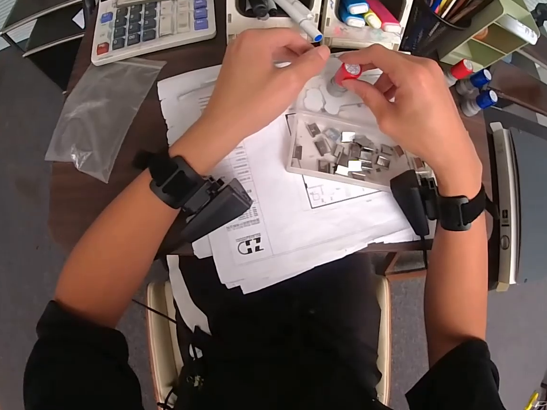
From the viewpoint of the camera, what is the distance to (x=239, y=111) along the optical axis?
0.212 m

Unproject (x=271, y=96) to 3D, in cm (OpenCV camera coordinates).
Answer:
(-0.2, -8.2, 21.1)

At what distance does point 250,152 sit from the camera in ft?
0.986

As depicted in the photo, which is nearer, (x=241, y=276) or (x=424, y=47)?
(x=241, y=276)

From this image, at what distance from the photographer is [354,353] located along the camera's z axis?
46.0 centimetres

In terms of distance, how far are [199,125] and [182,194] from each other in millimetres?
56

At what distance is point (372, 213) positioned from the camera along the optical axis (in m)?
0.307

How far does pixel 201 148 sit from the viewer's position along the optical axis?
0.218m

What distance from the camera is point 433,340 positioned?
0.305 meters

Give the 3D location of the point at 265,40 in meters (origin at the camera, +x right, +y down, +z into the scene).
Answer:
(-0.009, -0.132, 0.210)

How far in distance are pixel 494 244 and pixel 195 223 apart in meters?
0.567

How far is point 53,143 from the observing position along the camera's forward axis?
0.269 meters

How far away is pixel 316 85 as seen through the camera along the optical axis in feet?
1.017

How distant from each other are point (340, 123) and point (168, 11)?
254 millimetres

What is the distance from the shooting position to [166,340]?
0.544 metres

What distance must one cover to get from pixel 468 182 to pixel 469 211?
0.096ft

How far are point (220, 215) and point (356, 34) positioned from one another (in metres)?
0.262

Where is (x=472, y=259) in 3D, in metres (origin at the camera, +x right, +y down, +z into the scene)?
(0.208, 0.055, 0.252)

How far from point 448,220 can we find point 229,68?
0.773 ft
